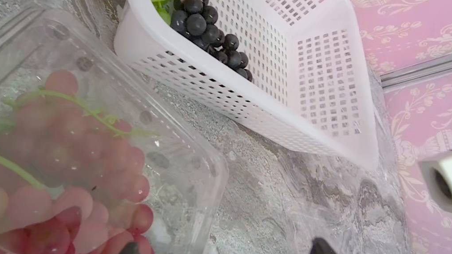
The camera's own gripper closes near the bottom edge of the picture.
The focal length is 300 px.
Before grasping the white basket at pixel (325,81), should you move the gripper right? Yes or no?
yes
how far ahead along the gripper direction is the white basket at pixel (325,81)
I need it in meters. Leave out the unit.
0.337
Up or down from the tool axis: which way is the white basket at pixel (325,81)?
down
